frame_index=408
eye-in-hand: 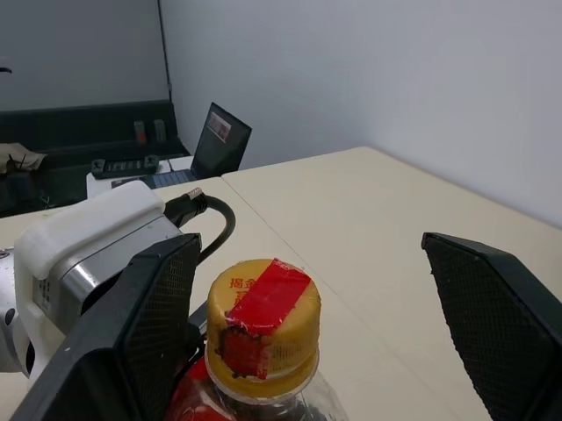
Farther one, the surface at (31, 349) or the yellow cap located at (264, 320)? The surface at (31, 349).
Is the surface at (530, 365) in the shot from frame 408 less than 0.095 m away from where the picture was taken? Yep.
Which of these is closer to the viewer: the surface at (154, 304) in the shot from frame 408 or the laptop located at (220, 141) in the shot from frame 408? The surface at (154, 304) in the shot from frame 408.
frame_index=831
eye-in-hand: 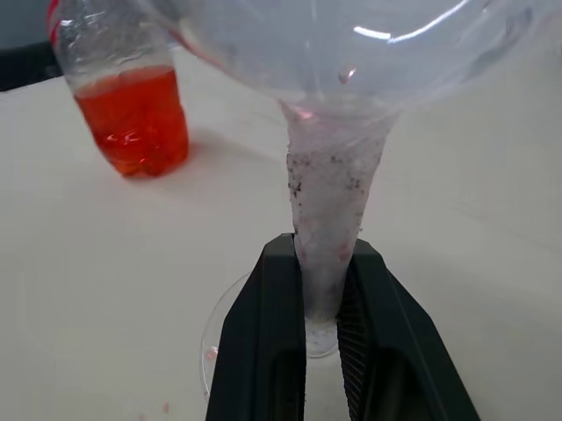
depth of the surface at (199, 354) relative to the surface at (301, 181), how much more 0.088 m.
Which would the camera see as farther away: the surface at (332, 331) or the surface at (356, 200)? The surface at (332, 331).
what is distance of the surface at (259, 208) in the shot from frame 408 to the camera 0.576 m.
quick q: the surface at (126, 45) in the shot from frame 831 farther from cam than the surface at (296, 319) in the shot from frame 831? Yep.
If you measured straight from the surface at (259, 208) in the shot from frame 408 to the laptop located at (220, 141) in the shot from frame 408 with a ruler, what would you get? 0.446 m.
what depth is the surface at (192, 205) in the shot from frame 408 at 0.152 m.
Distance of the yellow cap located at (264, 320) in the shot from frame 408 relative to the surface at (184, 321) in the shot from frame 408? 0.021 m.
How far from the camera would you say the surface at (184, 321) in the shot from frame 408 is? 0.085 m.
